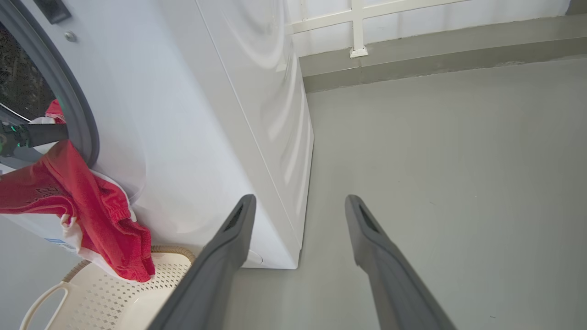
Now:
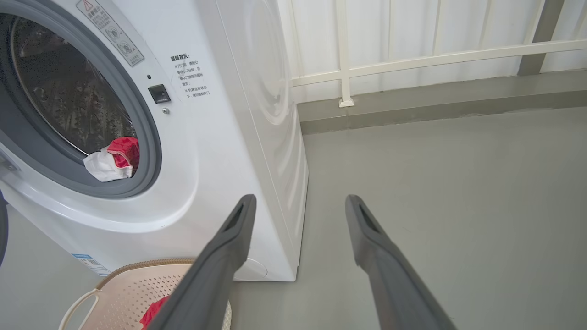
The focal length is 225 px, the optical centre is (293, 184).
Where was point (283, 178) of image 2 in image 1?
[277, 144]
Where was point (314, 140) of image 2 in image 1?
[320, 98]
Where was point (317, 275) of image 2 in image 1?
[323, 260]
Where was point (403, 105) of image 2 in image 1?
[427, 52]
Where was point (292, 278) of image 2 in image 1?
[293, 266]
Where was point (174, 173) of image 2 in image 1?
[116, 139]
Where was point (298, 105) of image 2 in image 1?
[300, 58]
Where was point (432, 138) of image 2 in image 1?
[462, 92]
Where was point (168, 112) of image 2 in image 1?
[74, 38]
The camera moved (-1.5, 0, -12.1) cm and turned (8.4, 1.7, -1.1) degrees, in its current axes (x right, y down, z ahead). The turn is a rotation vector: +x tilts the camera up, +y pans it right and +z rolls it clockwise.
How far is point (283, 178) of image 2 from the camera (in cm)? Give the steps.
In image 1: (277, 144)
Lens distortion: small
Corrected for the turn = (277, 144) rotated by (-8.4, -1.7, 1.1) degrees = (271, 177)
Disparity in x = 271 - 283 = -12 px
Pixels from centre = 271 - 293 = -22 px
Depth = (focal length × move right - pixels from centre × move ahead) / disparity = (225 × (-1.5) - (-22) × (-12.1)) / (-12) = (-337.5 - 266.2) / (-12) = -603.7 / (-12) = 50.3 cm
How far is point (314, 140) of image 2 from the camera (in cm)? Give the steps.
In image 1: (320, 98)
Lens distortion: small
Corrected for the turn = (320, 98) rotated by (-8.4, -1.7, 1.1) degrees = (313, 135)
Disparity in y = 135 - 140 = -5 px, too small to triangulate
Estimated depth ≈ 116.7 cm
